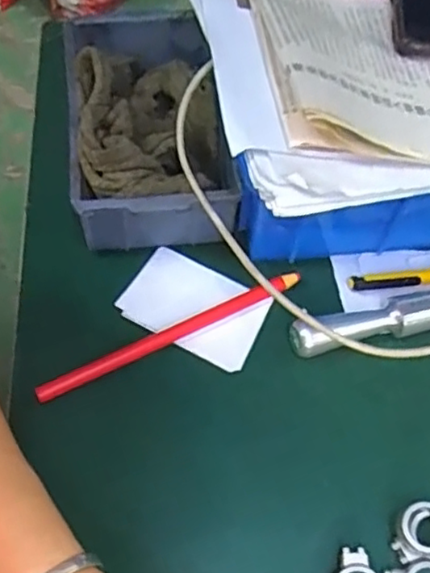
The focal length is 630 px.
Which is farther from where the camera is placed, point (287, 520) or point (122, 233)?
point (122, 233)

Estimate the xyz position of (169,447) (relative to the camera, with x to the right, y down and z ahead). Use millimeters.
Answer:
(-25, 90, 336)

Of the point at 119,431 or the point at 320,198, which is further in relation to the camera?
the point at 119,431

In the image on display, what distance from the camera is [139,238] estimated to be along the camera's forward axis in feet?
1.276

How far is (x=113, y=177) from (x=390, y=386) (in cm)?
19.4

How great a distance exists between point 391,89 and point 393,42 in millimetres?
37

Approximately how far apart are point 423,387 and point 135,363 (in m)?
0.167

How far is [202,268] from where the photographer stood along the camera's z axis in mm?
394

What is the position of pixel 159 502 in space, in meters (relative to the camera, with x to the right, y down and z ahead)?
(-0.030, 0.116, 0.321)

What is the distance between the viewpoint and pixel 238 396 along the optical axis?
0.353 m

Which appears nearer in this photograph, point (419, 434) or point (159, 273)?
point (419, 434)

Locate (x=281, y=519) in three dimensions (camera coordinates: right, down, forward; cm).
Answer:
(3.5, 12.3, 31.5)

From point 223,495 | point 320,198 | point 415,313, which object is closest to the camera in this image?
point 320,198

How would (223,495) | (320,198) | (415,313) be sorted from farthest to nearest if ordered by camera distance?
(415,313) > (223,495) > (320,198)

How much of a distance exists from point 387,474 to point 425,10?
0.242 meters

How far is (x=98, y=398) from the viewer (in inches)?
13.81

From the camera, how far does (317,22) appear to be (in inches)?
13.29

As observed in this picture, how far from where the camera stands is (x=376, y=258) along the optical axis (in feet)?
1.331

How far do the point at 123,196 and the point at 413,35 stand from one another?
16.5cm

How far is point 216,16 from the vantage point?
0.353m

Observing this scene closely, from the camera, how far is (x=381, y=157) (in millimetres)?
299

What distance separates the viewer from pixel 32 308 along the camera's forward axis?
0.390 metres

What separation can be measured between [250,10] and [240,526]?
27.3 cm
